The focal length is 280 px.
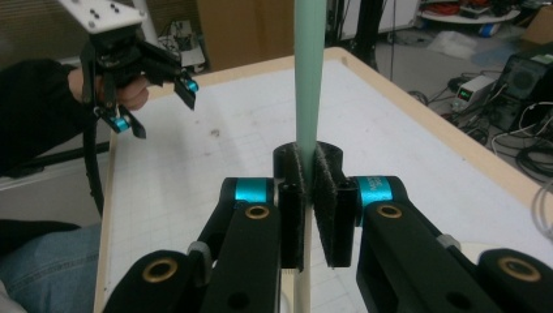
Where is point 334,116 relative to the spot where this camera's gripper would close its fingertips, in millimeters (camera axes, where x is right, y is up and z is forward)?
(96, 78, 407)

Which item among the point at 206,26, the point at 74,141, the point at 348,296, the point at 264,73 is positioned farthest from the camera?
the point at 206,26

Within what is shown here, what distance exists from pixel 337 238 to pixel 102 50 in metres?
0.34

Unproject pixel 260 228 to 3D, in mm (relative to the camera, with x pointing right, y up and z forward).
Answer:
(-4, -16, 63)

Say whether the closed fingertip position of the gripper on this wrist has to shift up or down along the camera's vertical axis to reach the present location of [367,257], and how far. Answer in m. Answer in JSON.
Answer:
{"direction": "down", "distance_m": 0.020}

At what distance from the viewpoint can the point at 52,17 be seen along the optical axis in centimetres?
208.1

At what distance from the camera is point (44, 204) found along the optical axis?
3.994 feet

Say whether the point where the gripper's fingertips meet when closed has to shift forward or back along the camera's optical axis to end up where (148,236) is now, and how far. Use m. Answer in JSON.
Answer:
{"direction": "forward", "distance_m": 0.240}

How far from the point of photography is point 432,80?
1868mm

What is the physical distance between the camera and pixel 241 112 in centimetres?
54.4

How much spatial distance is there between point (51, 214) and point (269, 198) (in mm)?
1462

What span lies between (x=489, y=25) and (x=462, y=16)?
223 mm

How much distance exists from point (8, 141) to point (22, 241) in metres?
0.15

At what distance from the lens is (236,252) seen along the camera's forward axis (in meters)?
0.06

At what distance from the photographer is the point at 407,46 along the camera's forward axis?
2.26m

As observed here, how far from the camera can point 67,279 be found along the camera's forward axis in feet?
1.29

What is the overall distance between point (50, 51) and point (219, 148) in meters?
2.54

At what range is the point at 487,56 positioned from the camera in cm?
206.2

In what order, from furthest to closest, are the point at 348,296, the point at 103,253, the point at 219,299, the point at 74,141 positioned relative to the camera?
the point at 74,141 > the point at 103,253 > the point at 348,296 > the point at 219,299

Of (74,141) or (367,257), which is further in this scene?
(74,141)

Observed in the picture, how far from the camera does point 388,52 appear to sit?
2197 millimetres

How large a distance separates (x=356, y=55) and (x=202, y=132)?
120.9 cm

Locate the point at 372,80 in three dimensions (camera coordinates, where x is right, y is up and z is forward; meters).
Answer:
(0.217, 0.172, 0.646)

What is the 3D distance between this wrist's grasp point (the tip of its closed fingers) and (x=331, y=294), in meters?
0.23

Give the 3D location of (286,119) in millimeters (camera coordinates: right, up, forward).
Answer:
(17, 67, 520)

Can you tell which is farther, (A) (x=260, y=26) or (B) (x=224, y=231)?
(A) (x=260, y=26)

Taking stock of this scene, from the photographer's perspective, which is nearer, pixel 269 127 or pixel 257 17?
pixel 269 127
